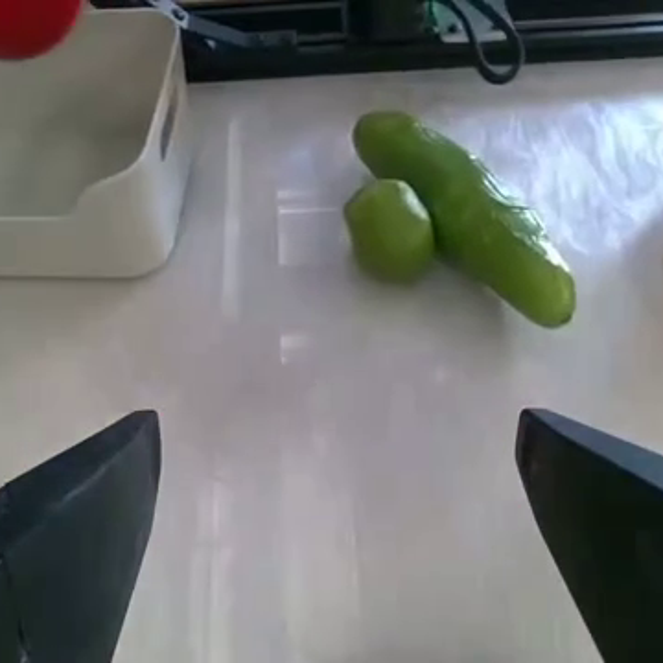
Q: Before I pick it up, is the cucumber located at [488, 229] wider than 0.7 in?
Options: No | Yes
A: Yes
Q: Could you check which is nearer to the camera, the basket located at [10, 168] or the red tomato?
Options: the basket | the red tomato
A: the red tomato
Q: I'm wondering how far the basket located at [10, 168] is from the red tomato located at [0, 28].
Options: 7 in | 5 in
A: 7 in
